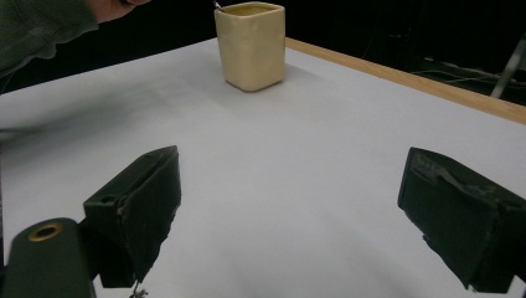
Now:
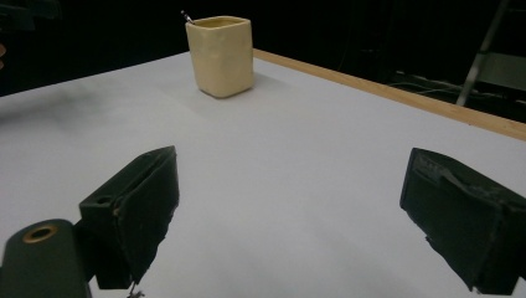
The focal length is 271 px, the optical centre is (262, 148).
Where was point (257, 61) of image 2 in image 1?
[287, 51]
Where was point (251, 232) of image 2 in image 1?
[293, 253]
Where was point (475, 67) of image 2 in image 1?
[517, 55]
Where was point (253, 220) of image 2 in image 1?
[295, 238]
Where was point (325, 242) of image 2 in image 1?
[379, 270]
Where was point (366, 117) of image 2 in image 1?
[412, 117]
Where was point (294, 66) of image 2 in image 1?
[325, 55]
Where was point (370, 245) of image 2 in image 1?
[432, 276]
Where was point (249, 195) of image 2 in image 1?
[288, 208]
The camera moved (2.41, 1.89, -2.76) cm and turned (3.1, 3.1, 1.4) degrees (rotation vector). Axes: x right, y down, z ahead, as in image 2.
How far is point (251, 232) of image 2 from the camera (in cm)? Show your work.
Match in image 1: (293, 253)
Lens distortion: small
With the camera's turn undone = (293, 253) rotated by (-3.1, -3.1, -1.4) degrees = (282, 269)
Parallax in y = 269 - 232 = 37 px
Pixels from centre = 269 - 148 = 121 px
Depth = (focal length · move down - pixels from centre · move ahead) / parallax = (271 · 1.89 - 121 · (-2.76)) / 37 = (512.19 - (-333.96)) / 37 = 846.15 / 37 = 22.9 cm
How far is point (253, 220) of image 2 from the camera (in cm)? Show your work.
Match in image 1: (295, 238)
Lens distortion: small
With the camera's turn undone = (295, 238) rotated by (-3.1, -3.1, -1.4) degrees = (283, 253)
Parallax in y = 253 - 220 = 33 px
Pixels from centre = 253 - 148 = 105 px
Depth = (focal length · move down - pixels from centre · move ahead) / parallax = (271 · 1.89 - 105 · (-2.76)) / 33 = (512.19 - (-289.8)) / 33 = 801.99 / 33 = 24.3 cm
